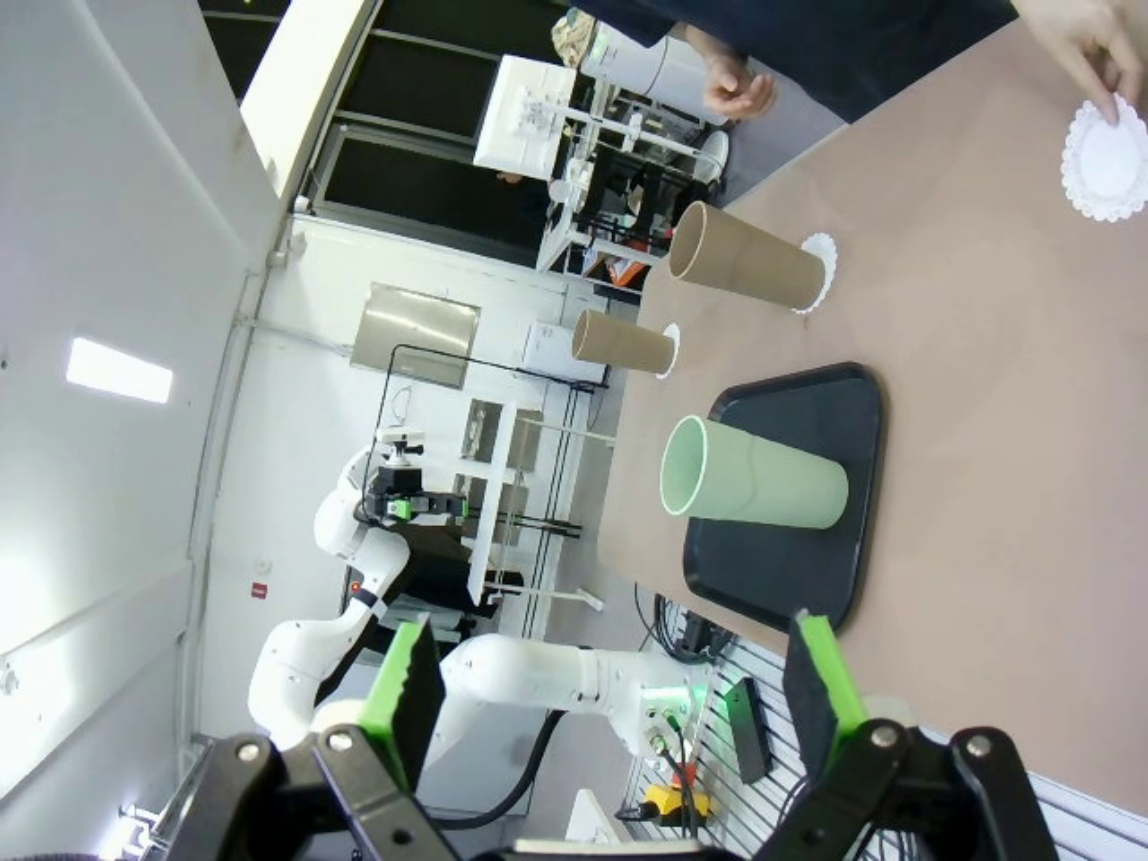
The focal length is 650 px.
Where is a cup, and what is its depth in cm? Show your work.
Position in the image: (723, 474)
Edges: (750, 520), (759, 438)
Size in the image = sqrt((759 - 750)^2 + (520 - 438)^2) = 82 px
Physical size: about 7.0 cm
Distance from the camera = focal length * physical size / size in the image = 650 * 7.0 / 82 = 55.5 cm
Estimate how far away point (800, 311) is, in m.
0.70
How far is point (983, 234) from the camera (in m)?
0.44
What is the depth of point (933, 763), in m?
0.09
